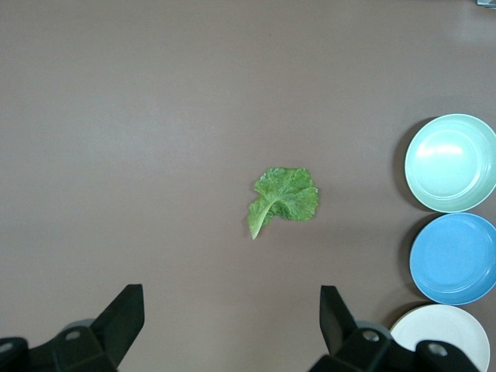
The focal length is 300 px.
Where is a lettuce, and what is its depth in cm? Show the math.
Location: (284, 198)
Opposite edges: (249, 208), (315, 185)
Size in pixels = √((315 - 249)² + (208 - 185)²) = 70 px
Real size ≈ 14.4 cm
Distance from the camera = focal length × real size / size in pixels = 300 × 14.4 / 70 = 61.7 cm
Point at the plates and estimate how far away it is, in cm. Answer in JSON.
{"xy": [449, 163], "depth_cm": 61.7}
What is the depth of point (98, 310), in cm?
64.8
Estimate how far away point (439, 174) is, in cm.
61.9
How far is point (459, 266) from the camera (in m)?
0.641
